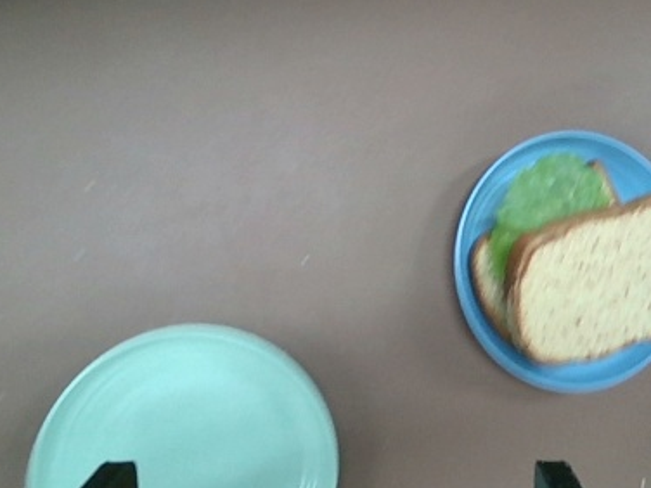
From where the picture was taken, the surface at (x=437, y=115) is about 52.1 centimetres away.
Along the camera's viewing axis, the surface at (x=170, y=173) is 49.2 centimetres out.
The depth of the surface at (x=236, y=232) is 49.6 centimetres.
The surface at (x=437, y=115) and the surface at (x=393, y=198) are 7.5 centimetres apart.
The distance from the camera to the surface at (x=184, y=468) is 48.0 centimetres.
The range from the camera to the surface at (x=393, y=198) is 51.4 centimetres.
